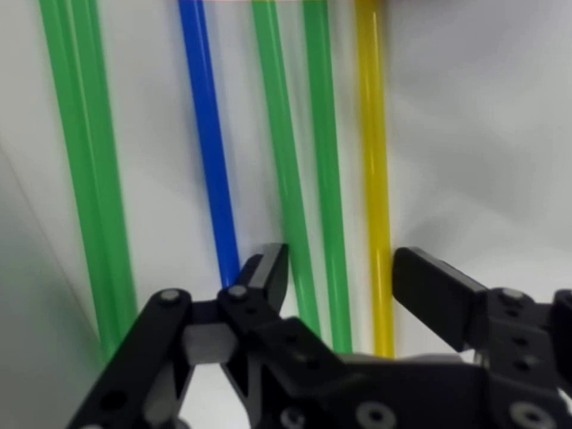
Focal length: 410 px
- depth at the yellow stick: 5.9 in
- blue stick position in the image: (212,148)
